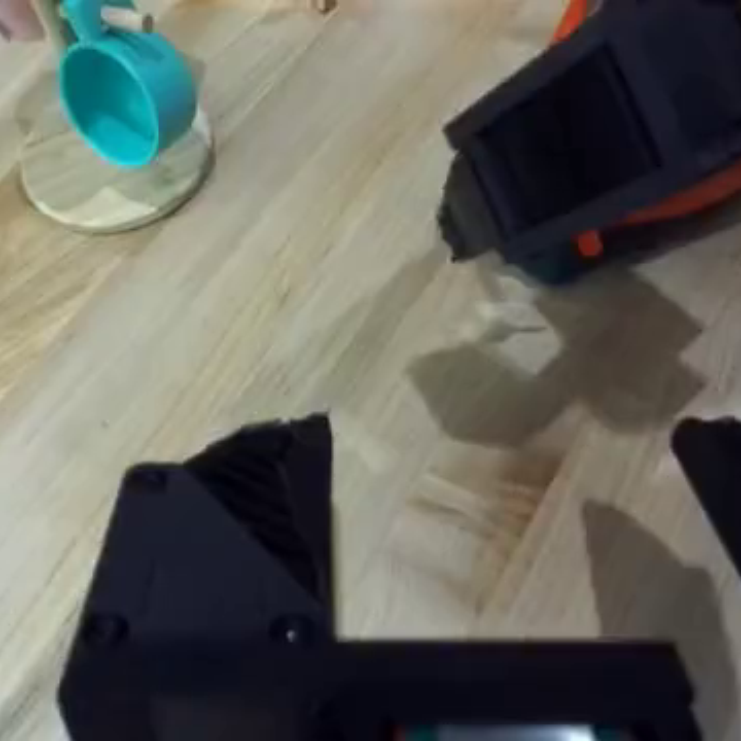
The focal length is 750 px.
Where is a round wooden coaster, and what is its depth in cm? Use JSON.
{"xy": [95, 196], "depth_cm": 38.0}
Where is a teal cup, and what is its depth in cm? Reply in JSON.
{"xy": [126, 79], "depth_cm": 33.6}
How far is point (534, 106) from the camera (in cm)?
18.8
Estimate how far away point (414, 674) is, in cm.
11.9
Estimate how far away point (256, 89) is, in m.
0.41
